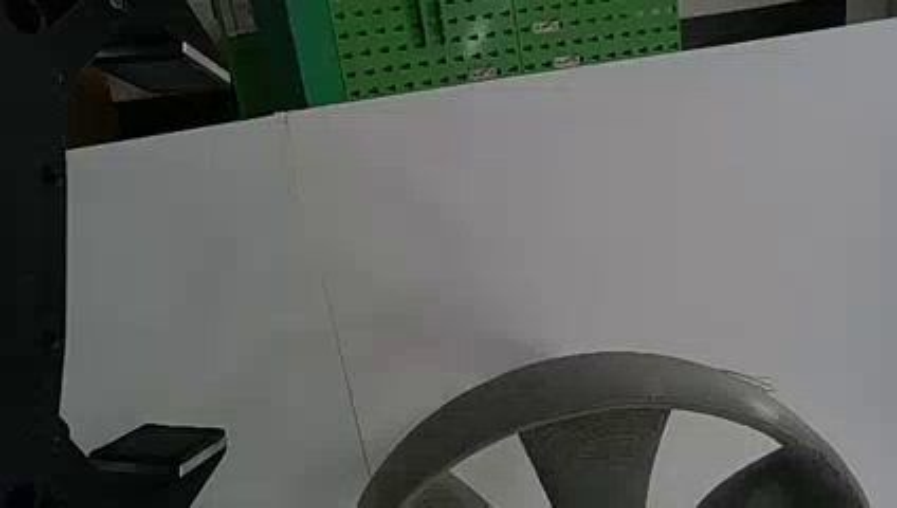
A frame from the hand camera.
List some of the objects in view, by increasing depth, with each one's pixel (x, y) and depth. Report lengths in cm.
gray steering wheel: [591, 426], 22.3 cm
green pegboard: [386, 47], 115.8 cm

